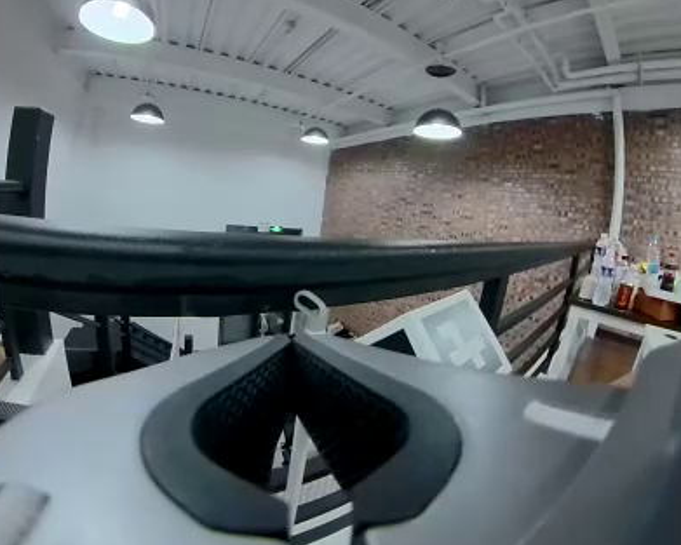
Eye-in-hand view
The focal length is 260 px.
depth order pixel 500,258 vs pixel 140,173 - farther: pixel 140,173
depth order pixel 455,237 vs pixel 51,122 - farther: pixel 455,237
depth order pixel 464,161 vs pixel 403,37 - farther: pixel 464,161
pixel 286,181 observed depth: 5.55 m
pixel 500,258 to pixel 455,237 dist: 3.64 m
